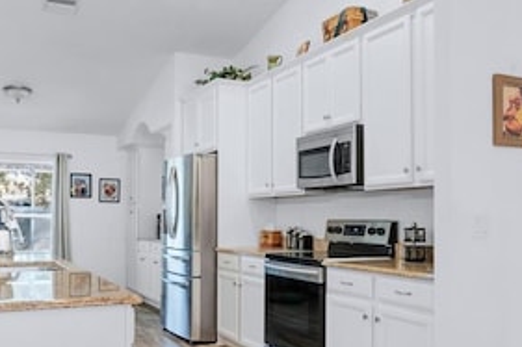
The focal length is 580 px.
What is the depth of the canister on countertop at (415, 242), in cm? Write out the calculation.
Edges: (414, 222), (414, 262)
Actual span ≈ 24.4 cm
Apparent span = 262 - 222 = 40 px
Depth = focal length · actual span / apparent span = 580 · 24.4 / 40 = 353.8 cm
